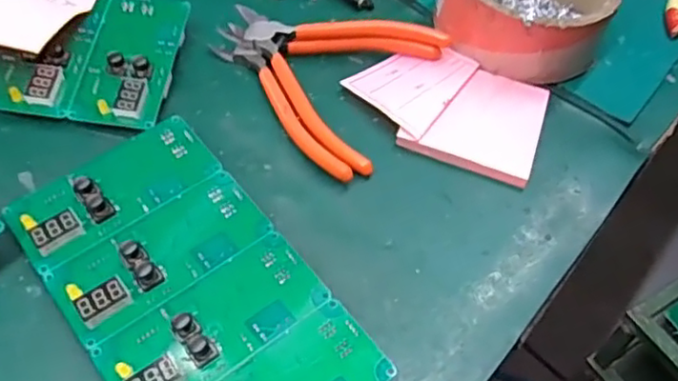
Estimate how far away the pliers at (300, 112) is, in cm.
41.7
